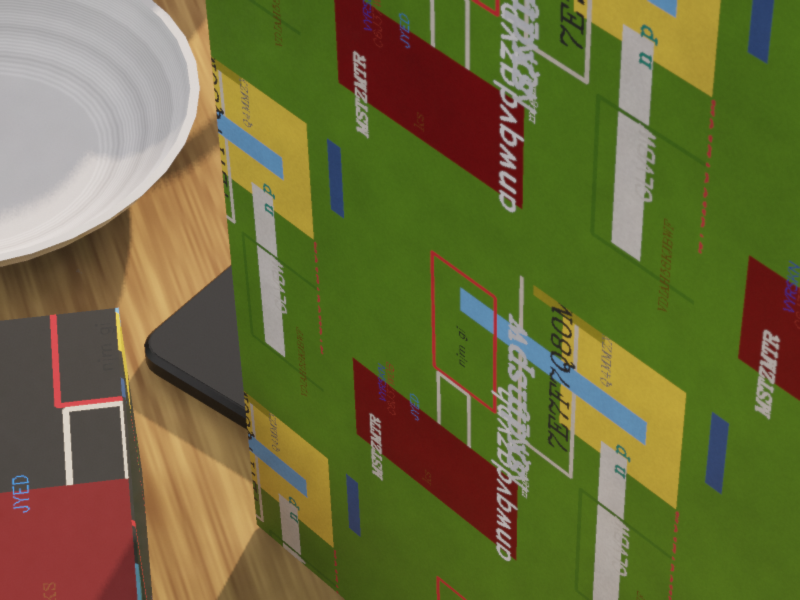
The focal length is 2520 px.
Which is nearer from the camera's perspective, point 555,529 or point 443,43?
point 443,43

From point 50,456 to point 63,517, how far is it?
21 mm

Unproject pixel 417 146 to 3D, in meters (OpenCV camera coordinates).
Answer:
(0.004, -0.034, 0.552)

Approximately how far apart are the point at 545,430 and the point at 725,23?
14.9cm

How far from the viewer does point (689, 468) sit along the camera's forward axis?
536 mm

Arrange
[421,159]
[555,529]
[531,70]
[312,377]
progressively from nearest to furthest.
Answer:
[531,70] → [421,159] → [555,529] → [312,377]

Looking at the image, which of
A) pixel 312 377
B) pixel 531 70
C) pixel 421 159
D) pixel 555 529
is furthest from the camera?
pixel 312 377

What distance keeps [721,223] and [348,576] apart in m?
0.245

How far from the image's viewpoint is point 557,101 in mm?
503

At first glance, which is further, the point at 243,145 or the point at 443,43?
the point at 243,145

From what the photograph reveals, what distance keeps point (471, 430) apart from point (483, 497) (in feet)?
0.071

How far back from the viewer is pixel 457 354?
586 mm

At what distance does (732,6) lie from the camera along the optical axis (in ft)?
1.466

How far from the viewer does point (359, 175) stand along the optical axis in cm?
57.8

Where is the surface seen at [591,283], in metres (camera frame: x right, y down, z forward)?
(0.040, -0.003, 0.528)

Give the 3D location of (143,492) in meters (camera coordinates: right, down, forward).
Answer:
(-0.074, 0.056, 0.731)

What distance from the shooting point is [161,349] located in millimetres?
766

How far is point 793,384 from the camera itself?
492mm

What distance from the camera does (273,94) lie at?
23.17 inches

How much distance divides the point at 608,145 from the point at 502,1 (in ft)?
0.116

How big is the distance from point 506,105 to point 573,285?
4.3 cm

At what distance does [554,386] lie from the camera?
22.08 inches
